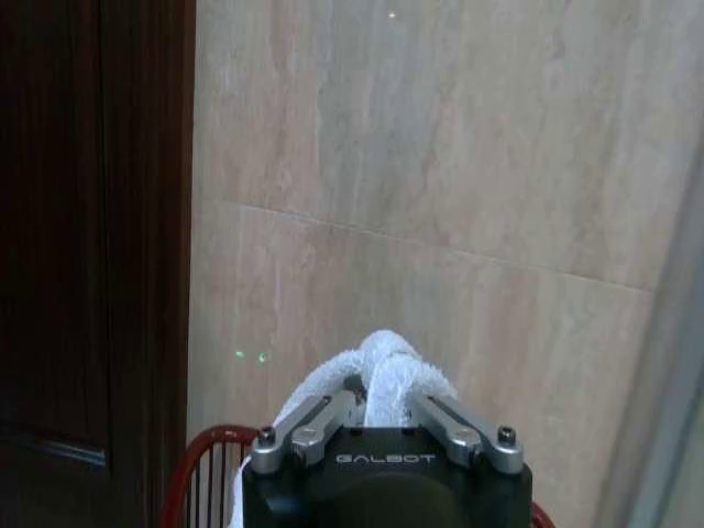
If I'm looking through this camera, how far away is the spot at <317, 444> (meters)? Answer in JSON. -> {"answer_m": 0.125}
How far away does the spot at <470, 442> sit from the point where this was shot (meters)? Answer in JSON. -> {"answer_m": 0.127}
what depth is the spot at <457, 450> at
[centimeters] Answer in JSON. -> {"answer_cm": 12.6}
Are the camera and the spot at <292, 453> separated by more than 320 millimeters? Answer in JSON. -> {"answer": false}
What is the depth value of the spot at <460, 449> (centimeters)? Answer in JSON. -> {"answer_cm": 12.5}
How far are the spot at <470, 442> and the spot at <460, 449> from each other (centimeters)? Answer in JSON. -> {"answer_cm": 0.4}
